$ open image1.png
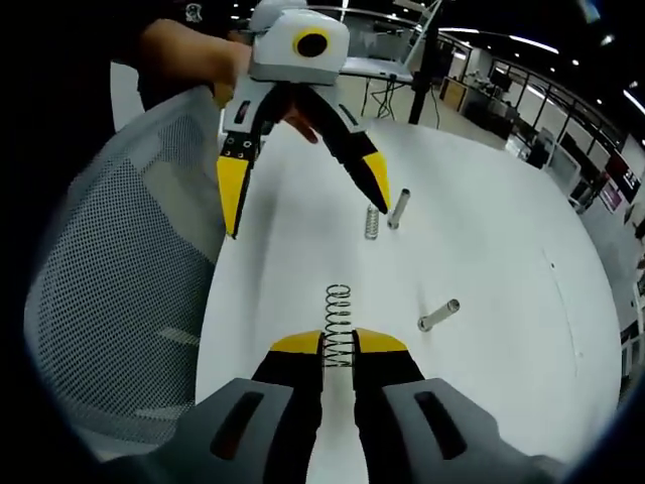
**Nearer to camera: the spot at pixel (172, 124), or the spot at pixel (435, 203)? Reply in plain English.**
That's the spot at pixel (172, 124).

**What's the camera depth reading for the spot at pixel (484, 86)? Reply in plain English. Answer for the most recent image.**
Approximately 3.056 metres.

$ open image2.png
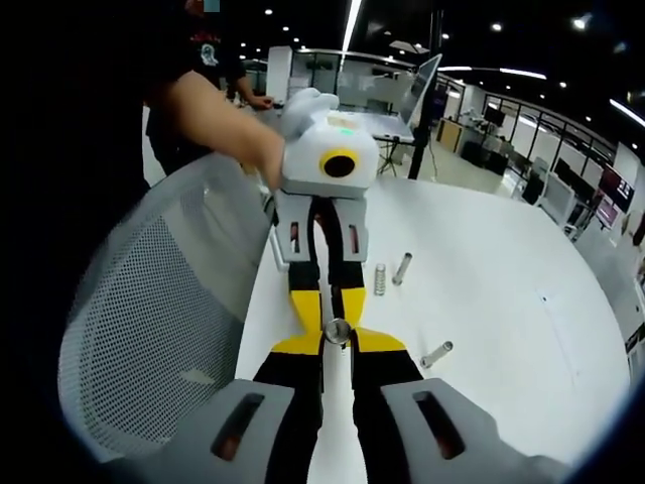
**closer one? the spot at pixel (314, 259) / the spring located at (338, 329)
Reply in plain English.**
The spring located at (338, 329) is nearer the lens.

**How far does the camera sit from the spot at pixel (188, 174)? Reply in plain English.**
Approximately 0.232 metres.

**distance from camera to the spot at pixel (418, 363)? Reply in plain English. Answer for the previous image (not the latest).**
Approximately 0.168 metres.

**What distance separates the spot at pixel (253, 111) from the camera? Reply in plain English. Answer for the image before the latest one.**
0.128 metres from the camera.

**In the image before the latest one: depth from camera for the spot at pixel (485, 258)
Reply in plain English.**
It's 0.252 metres away.

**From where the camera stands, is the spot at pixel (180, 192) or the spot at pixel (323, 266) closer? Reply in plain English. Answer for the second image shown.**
The spot at pixel (180, 192), it seems.

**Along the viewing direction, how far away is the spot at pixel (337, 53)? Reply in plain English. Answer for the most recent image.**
Around 3.959 metres.

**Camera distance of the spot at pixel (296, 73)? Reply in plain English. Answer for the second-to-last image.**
Its depth is about 0.132 metres.

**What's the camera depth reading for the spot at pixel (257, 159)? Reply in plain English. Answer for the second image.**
Estimated at 0.211 metres.

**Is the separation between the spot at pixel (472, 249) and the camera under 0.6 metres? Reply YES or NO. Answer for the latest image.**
YES.

